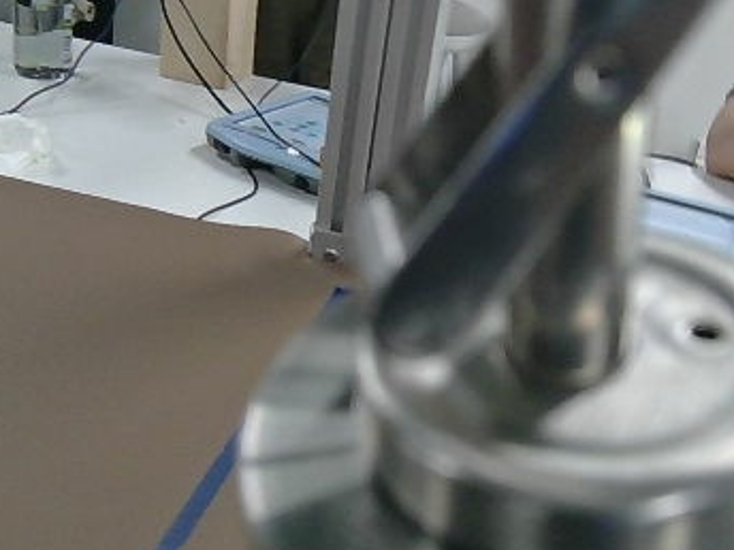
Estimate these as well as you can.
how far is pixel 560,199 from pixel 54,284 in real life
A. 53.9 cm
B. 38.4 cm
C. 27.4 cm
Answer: A.
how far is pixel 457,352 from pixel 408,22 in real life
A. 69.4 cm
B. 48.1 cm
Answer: B.
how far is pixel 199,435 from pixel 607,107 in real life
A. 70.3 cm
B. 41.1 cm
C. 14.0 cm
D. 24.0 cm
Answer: B.
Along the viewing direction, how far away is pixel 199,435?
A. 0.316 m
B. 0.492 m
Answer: B.
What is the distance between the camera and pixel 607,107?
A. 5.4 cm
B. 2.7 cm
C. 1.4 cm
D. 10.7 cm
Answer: D.
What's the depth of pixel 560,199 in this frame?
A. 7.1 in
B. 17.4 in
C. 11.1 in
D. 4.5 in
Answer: D.
